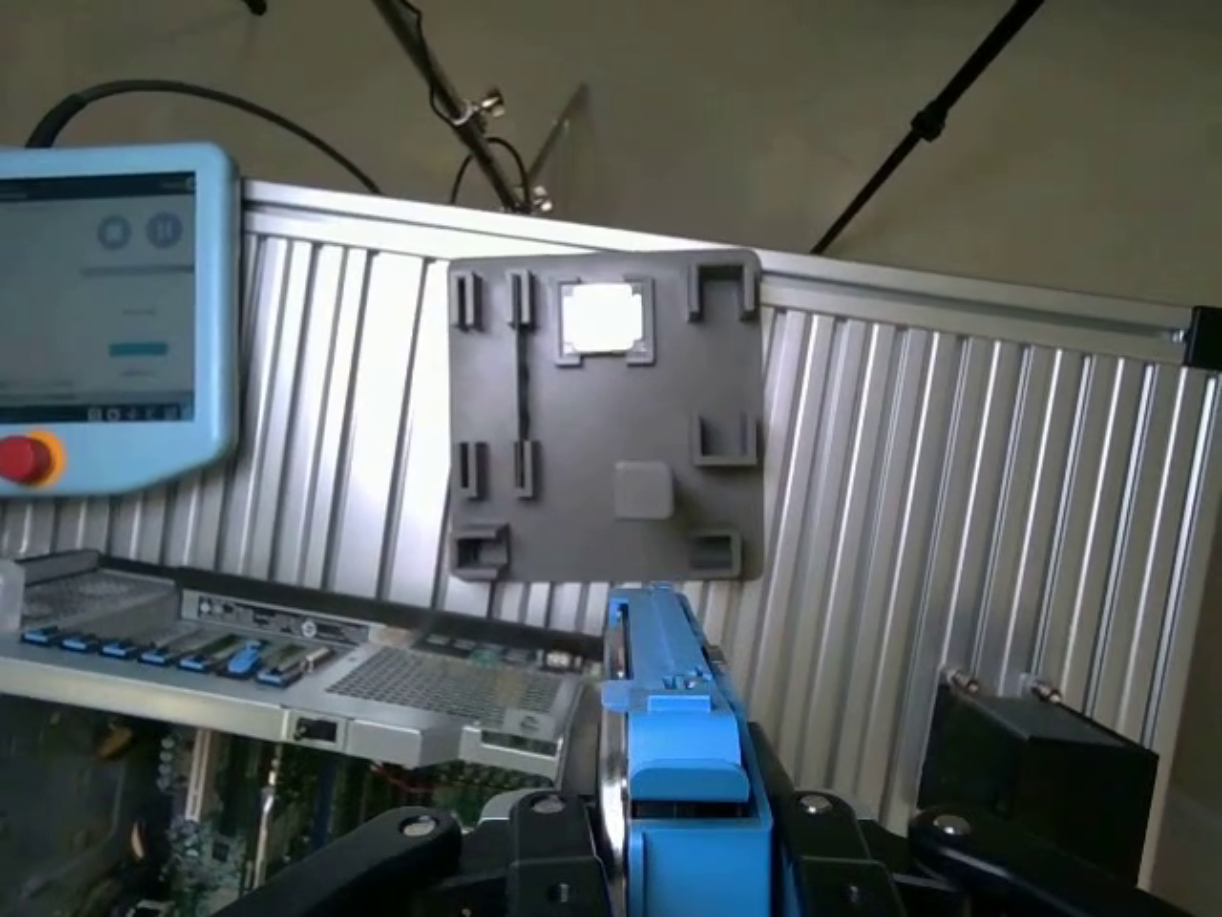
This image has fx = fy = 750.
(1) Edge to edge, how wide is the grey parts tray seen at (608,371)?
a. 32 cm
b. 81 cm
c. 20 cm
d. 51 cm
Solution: c.
